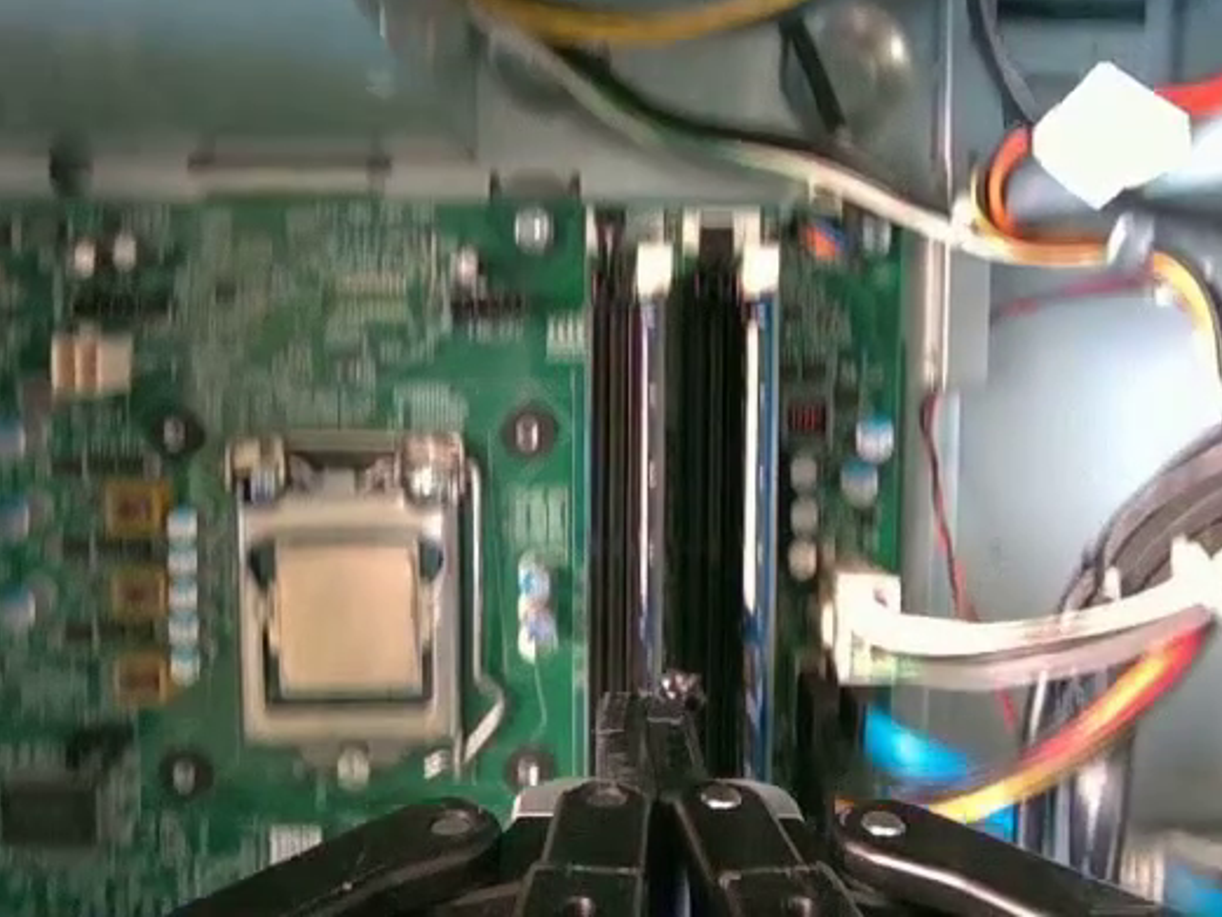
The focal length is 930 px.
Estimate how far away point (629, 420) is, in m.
0.196
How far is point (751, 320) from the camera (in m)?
0.182
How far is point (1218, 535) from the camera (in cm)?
15.0
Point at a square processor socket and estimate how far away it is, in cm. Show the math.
Position in the image: (348, 599)
Endpoints: (345, 540), (345, 697)
Apparent size = 697 - 540 = 157 px
True size ≈ 3.4 cm
Distance = focal length * true size / apparent size = 930 * 3.4 / 157 = 20.1 cm
